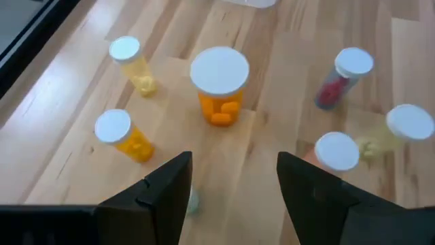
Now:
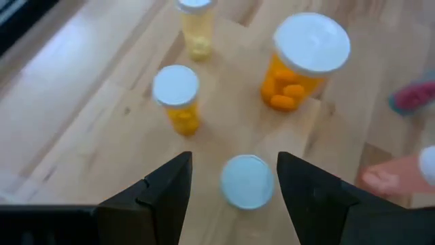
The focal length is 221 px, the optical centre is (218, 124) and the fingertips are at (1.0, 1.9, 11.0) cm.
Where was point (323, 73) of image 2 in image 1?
[231, 93]
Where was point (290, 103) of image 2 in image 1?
[227, 118]
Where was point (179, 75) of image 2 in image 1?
[114, 118]
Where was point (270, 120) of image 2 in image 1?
[213, 136]
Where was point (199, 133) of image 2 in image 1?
[153, 158]
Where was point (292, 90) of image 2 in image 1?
[227, 107]
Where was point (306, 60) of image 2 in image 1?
[215, 86]
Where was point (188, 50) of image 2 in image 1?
[138, 89]
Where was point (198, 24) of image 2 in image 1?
[139, 68]
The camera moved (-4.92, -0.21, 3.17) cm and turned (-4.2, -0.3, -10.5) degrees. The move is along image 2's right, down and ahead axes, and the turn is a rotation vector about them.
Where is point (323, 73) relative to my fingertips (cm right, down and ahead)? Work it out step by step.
Match in image 1: (231, 93)
Lens distortion: small
Corrected for the turn = (231, 93) rotated by (4.2, 0.3, 10.5) degrees = (239, 79)
Disparity in x = 239 - 323 = -84 px
Pixels from centre = 239 - 218 = 21 px
Depth = (focal length × move right - pixels from centre × move ahead) / disparity = (221 × (-4.92) - 21 × 3.17) / (-84) = (-1087.32 - 66.57) / (-84) = -1153.89 / (-84) = 13.7 cm
Right of the camera = (x - centre x) × depth / focal length = (323 - 218) × 13.7 / 221 = 6.5 cm
Down from the camera = (y - centre y) × depth / focal length = (73 - 124) × 13.7 / 221 = -3.2 cm
Offset = (right, down, depth) - fingertips = (6.5, -3.2, 13.7) - (1.0, 1.9, 11.0) = (5.5, -5.1, 2.7) cm
Between the fingers? no
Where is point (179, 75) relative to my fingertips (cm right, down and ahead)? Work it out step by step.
Match in image 1: (114, 118)
Lens distortion: small
Corrected for the turn = (114, 118) rotated by (4.2, 0.3, 10.5) degrees = (119, 83)
Disparity in x = 119 - 179 = -60 px
Pixels from centre = 119 - 218 = -99 px
Depth = (focal length × move right - pixels from centre × move ahead) / disparity = (221 × (-4.92) - (-99) × 3.17) / (-60) = (-1087.32 - (-313.83)) / (-60) = -773.49 / (-60) = 12.9 cm
Right of the camera = (x - centre x) × depth / focal length = (179 - 218) × 12.9 / 221 = -2.3 cm
Down from the camera = (y - centre y) × depth / focal length = (75 - 124) × 12.9 / 221 = -2.9 cm
Offset = (right, down, depth) - fingertips = (-2.3, -2.9, 12.9) - (1.0, 1.9, 11.0) = (-3.3, -4.8, 1.9) cm
Between the fingers? no
